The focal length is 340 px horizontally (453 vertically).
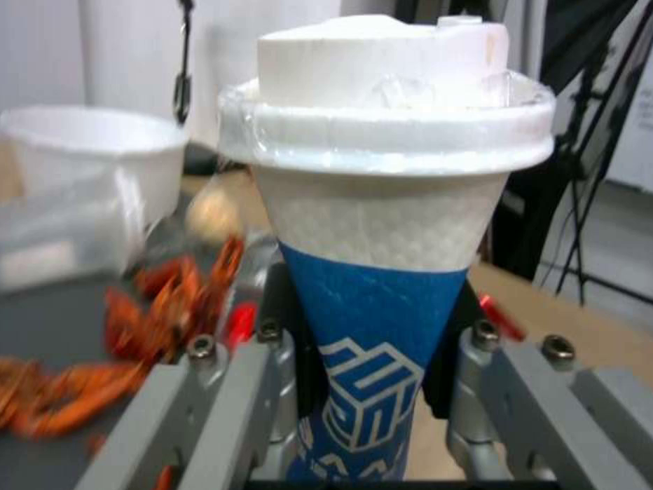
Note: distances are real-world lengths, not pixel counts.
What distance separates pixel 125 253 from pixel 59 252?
5.5 centimetres

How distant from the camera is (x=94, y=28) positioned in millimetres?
1035

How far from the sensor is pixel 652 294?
2102 millimetres

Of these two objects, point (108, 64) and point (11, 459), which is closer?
point (11, 459)

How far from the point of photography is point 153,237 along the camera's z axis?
0.466 meters

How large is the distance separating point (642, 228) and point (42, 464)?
2.811m

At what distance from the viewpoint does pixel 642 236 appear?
2.058 metres

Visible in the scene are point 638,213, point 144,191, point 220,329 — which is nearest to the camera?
point 220,329

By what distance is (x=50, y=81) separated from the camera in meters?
1.024

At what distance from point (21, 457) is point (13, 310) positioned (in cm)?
15.0

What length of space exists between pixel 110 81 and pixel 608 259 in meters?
2.785

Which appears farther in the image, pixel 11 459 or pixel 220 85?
pixel 220 85

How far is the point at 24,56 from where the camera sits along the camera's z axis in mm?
965

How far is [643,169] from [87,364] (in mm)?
2489

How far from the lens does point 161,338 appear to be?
27.9cm

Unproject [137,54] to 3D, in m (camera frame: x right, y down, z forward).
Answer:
(-0.541, -0.409, 0.973)

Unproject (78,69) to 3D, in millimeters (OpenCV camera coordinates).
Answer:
(-782, -415, 1069)

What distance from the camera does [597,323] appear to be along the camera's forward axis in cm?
52.5

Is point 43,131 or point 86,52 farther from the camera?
point 86,52

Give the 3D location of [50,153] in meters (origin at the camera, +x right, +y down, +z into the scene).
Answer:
(-0.324, -0.081, 0.398)

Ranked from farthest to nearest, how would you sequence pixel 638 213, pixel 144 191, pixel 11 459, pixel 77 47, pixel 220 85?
pixel 638 213 → pixel 77 47 → pixel 220 85 → pixel 144 191 → pixel 11 459

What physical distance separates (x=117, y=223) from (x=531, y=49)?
1.058 metres

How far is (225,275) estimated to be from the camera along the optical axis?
1.319 feet
